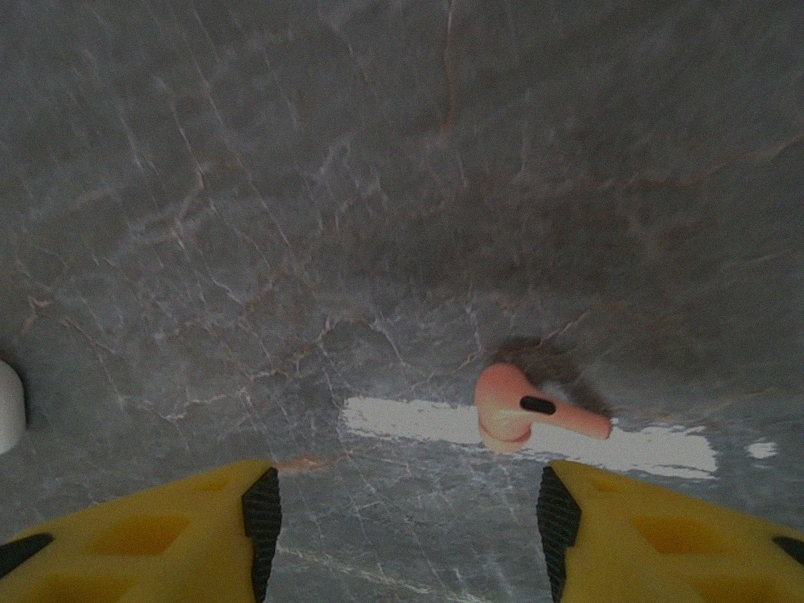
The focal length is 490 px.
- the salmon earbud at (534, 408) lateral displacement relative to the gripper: 2.8 cm to the right.
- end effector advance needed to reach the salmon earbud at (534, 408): 2.0 cm.
